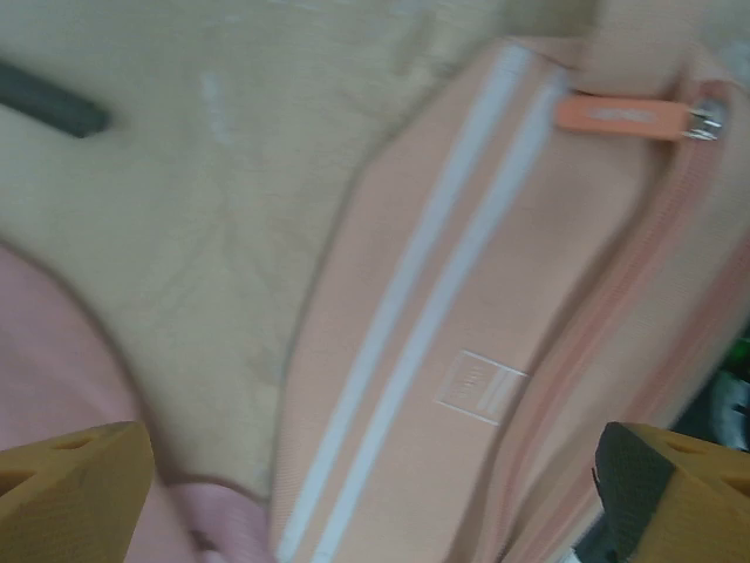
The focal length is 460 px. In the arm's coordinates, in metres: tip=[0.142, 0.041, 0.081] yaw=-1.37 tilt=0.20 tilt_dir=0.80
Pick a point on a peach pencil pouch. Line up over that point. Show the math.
Peach pencil pouch: pixel (469, 329)
Spot straight below the gripper: (399, 314)
Error right in the image ≈ 0.024 m
Error up in the image ≈ -0.005 m
Image right, in the arm's axes = (cos(yaw), sin(yaw)) = (cos(-1.37), sin(-1.37)) = (0.199, -0.980)
Image up, in the arm's axes = (-sin(yaw), cos(yaw)) = (0.980, 0.199)
Move = error right · image right + error up · image up = 0.024 · (0.199, -0.980) + (-0.005) · (0.980, 0.199) = (0.000, -0.025) m
New position = tip + move = (0.142, 0.041) + (0.000, -0.025) = (0.142, 0.016) m
Distance to move = √(0.000² + (-0.025)²) = 0.025 m
Lined up already (within 0.02 m)? 0.025 ≥ 0.02, so no
